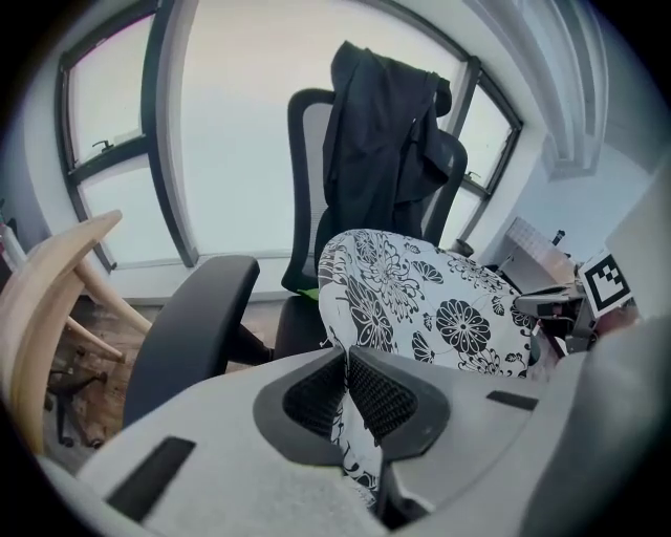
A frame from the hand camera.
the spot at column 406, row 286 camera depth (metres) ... 0.234
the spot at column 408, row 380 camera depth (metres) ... 0.061
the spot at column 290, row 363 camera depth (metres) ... 0.083
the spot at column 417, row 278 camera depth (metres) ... 0.246
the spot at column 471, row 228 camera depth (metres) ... 1.179
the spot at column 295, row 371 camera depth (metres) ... 0.073
